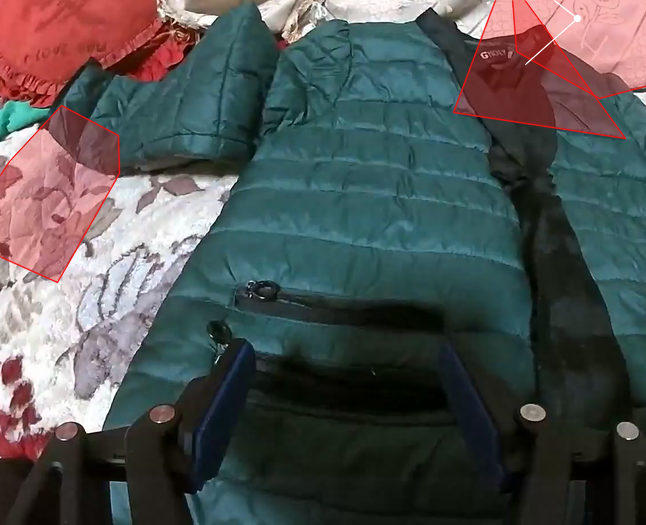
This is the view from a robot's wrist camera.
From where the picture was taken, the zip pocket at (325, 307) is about 18.1 cm away.
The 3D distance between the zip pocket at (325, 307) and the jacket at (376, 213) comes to 7.5 cm.
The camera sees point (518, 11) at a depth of 31.5 cm.
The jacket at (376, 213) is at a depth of 22.1 cm.
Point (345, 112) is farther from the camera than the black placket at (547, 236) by 11.1 cm.
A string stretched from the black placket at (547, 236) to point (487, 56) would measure 22.9 cm.
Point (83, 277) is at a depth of 24.4 cm.
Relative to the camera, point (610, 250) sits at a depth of 18.8 cm.
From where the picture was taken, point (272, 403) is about 14.8 cm away.
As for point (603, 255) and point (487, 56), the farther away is point (487, 56).
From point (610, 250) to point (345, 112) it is 25.9 cm.
